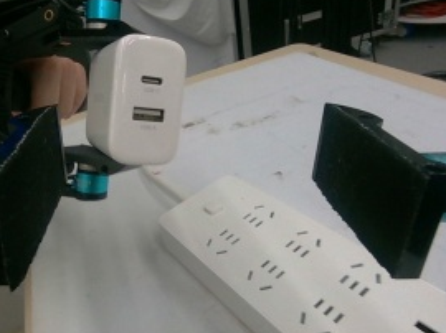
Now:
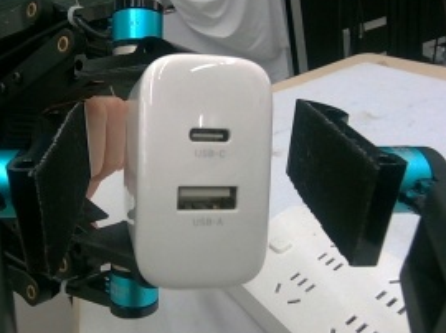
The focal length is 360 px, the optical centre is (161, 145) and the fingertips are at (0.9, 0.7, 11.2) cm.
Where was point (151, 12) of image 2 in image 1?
[113, 2]
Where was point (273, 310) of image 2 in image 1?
[204, 260]
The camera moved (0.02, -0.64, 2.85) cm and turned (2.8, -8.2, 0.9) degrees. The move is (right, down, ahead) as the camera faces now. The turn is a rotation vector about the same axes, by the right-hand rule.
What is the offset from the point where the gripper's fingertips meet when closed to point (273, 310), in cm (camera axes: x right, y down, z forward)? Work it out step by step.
Same point in image 1: (204, 260)
Lens distortion: small
Corrected for the turn = (204, 260) rotated by (-2.8, 8.2, -0.9) degrees = (261, 282)
Parallax in y = 282 − 310 = -28 px
Pixels from centre = 282 − 145 = 137 px
Depth = (focal length × move down − pixels from centre × move ahead) ÷ parallax = (360 × (-0.64) − 137 × 2.85) ÷ (-28) = (-230.4 − 390.45) ÷ (-28) = -620.85 ÷ (-28) = 22.2 cm
Right of the camera = (x − centre x) × depth ÷ focal length = (273 − 161) × 22.2 ÷ 360 = 6.9 cm
Down from the camera = (y − centre y) × depth ÷ focal length = (310 − 145) × 22.2 ÷ 360 = 10.2 cm
Offset = (right, down, depth) − fingertips = (6.9, 10.2, 22.2) − (0.9, 0.7, 11.2) = (6.0, 9.5, 11.0) cm
Would closing now pinch that exact spot? no
